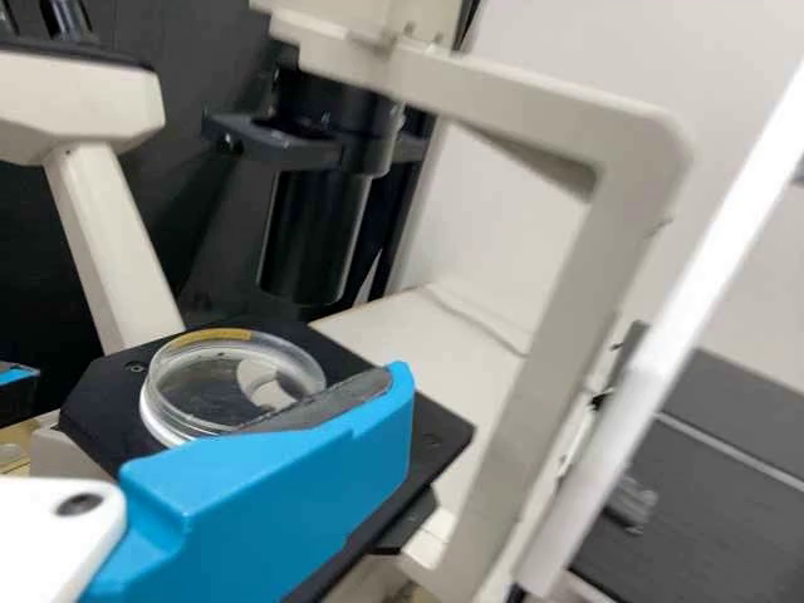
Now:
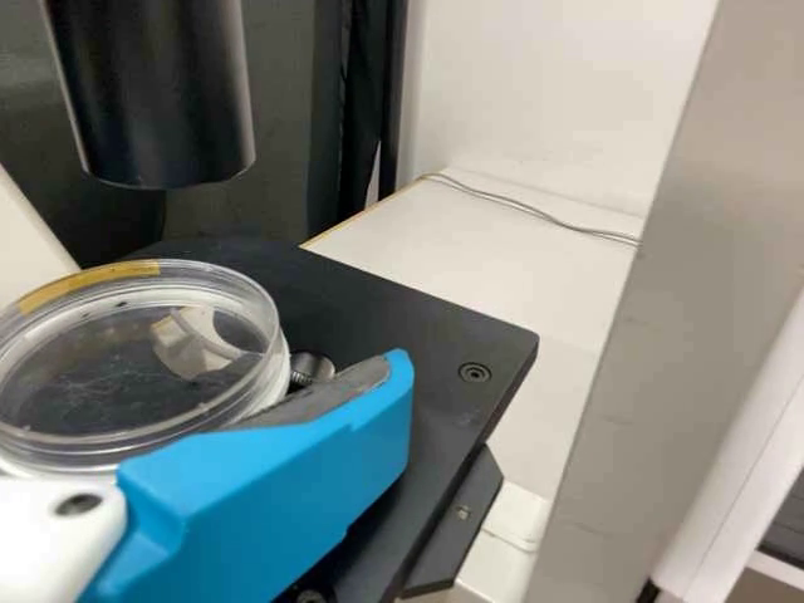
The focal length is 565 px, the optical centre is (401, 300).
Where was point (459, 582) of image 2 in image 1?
[403, 550]
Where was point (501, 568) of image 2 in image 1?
[430, 550]
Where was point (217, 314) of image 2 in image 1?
[278, 373]
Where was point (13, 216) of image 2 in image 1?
[157, 289]
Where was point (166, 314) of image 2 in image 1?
[246, 366]
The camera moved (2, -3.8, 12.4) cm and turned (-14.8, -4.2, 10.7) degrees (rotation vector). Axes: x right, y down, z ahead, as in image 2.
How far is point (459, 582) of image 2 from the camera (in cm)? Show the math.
Match in image 1: (403, 550)
Lens distortion: small
With the camera's turn undone = (403, 550) rotated by (14.8, 4.2, -10.7) degrees = (473, 384)
Parallax in y = 384 - 582 = -198 px
Pixels from centre = 384 - 300 = 84 px
Depth = (focal length * move down - pixels from centre * move ahead) / parallax = (565 * (-3.8) - 84 * 12.4) / (-198) = (-2147 - 1041.6) / (-198) = -3188.6 / (-198) = 16.1 cm
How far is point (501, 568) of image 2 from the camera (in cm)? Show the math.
Match in image 1: (430, 550)
Lens distortion: small
With the camera's turn undone = (430, 550) rotated by (14.8, 4.2, -10.7) degrees = (498, 380)
Parallax in y = 380 - 568 = -188 px
Pixels from centre = 380 - 300 = 80 px
Depth = (focal length * move down - pixels from centre * move ahead) / parallax = (565 * (-3.8) - 80 * 12.4) / (-188) = (-2147 - 992) / (-188) = -3139 / (-188) = 16.7 cm
